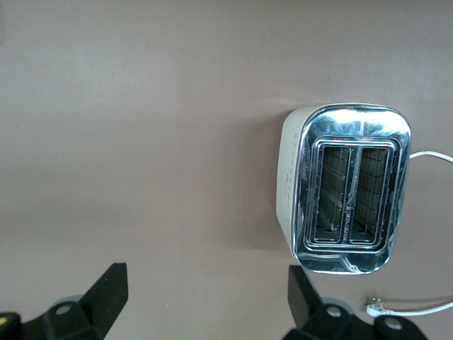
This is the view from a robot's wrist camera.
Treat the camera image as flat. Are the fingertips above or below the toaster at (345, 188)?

The fingertips appear below the toaster at (345, 188) in the camera image.

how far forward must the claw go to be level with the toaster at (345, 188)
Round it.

Roughly 9 inches.

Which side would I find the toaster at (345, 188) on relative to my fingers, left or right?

Right for the toaster at (345, 188).

